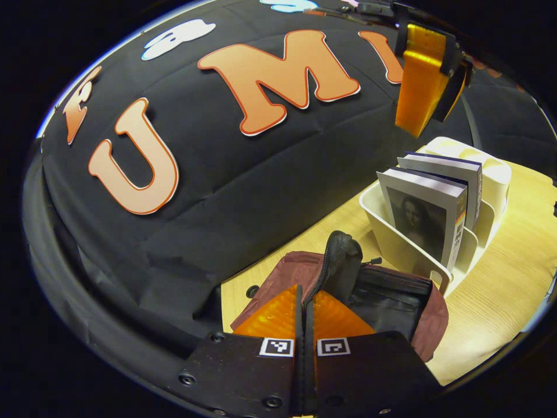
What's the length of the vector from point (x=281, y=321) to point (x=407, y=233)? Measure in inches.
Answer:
13.9 in
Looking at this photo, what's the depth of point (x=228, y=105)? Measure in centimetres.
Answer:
38.4 cm
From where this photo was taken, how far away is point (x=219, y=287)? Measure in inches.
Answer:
26.8 in
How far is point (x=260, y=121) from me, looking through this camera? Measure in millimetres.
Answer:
419 mm
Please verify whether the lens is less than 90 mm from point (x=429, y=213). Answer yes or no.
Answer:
no
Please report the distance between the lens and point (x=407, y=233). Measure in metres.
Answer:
0.316 m
